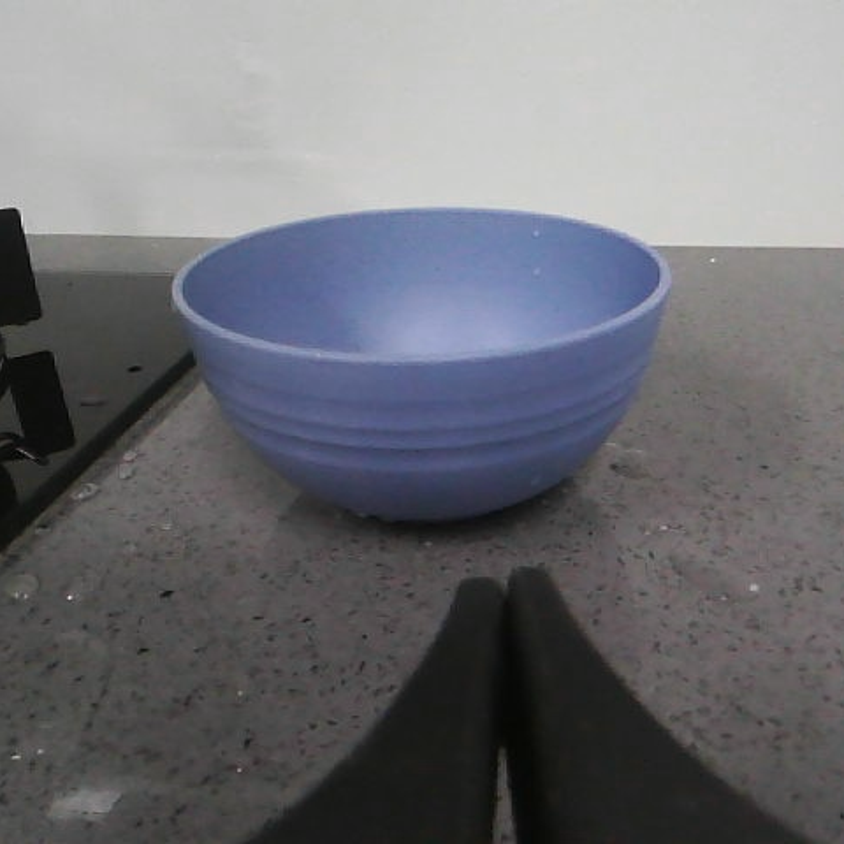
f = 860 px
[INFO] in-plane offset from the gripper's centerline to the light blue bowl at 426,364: Left 19 mm, then up 10 mm.
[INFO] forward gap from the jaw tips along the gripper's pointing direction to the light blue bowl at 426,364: 90 mm.
